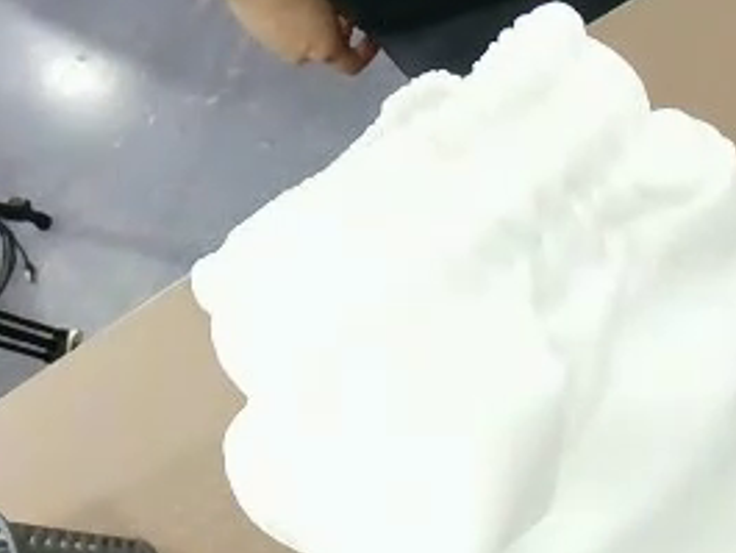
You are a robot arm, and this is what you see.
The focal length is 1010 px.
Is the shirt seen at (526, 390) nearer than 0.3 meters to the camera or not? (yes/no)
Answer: Yes
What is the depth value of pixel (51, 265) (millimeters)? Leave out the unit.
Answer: 1814
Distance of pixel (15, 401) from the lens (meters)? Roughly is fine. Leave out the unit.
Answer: 0.61
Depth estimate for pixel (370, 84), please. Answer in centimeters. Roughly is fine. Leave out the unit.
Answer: 163
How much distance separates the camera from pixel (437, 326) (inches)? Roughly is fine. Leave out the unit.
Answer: 5
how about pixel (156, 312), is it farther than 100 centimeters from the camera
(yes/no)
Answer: No
